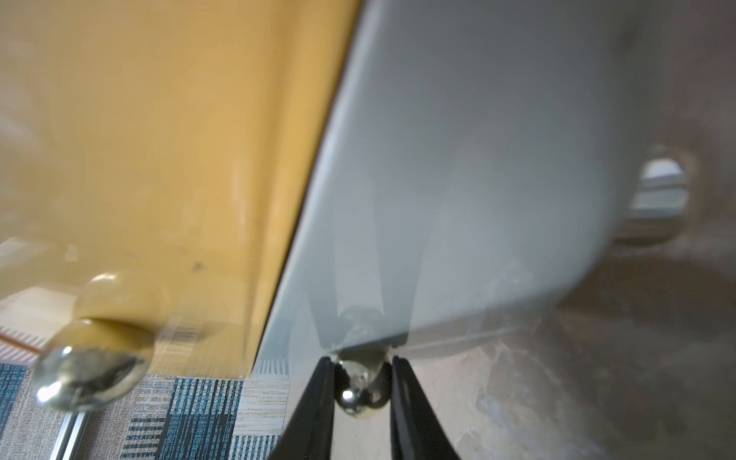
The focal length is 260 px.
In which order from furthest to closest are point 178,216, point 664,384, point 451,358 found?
1. point 451,358
2. point 664,384
3. point 178,216

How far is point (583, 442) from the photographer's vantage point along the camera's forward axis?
79 mm

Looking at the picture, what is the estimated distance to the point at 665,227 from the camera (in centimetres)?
7.1

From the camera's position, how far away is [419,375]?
0.16 metres

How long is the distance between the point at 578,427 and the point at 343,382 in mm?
75

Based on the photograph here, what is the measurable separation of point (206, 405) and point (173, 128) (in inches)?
30.17

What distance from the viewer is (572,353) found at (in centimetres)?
8.6

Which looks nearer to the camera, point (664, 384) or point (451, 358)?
point (664, 384)

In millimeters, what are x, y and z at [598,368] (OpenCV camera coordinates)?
(72, 40, 79)

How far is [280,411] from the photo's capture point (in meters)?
0.65

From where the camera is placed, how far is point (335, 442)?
0.884ft

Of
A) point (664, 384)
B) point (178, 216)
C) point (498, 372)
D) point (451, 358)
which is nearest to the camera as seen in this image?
point (178, 216)

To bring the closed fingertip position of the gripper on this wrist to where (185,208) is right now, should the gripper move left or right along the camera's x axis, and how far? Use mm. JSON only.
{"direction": "left", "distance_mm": 31}

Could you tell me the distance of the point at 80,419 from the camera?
1.660ft

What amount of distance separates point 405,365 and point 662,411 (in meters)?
0.07

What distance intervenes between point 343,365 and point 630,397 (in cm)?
8.2

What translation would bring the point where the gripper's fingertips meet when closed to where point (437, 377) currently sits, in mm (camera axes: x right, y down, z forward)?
(41, 27, 49)

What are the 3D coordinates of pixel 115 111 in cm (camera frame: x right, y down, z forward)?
(-3.5, -1.5, 3.6)

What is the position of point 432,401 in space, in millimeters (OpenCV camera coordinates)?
(39, 91, 145)

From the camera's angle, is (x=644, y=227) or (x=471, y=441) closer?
(x=644, y=227)

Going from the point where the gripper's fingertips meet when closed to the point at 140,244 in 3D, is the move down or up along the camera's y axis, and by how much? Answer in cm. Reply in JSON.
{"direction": "up", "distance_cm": 4.8}

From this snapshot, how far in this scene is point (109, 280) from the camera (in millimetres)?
55

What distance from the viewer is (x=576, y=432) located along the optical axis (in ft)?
0.26

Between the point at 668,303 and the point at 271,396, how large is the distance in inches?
29.84

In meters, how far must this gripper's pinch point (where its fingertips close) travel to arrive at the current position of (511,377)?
0.06

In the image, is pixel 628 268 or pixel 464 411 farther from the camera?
pixel 464 411

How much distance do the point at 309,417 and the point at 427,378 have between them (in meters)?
0.11
